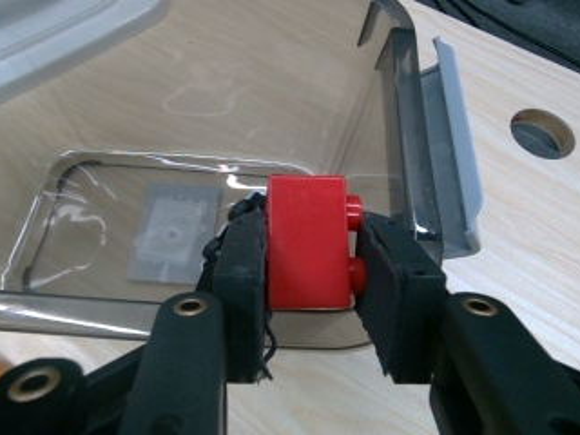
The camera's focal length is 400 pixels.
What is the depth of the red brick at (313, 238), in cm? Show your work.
Physical span ≈ 3.5 cm
Edge pixels: (313, 176), (313, 309)
Span in the image = 309 − 176 = 133 px
Depth = focal length × physical span / span in the image = 400 × 3.5 / 133 = 10.5 cm
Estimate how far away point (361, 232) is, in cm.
10.0
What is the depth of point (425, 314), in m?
0.074
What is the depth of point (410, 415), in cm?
21.5
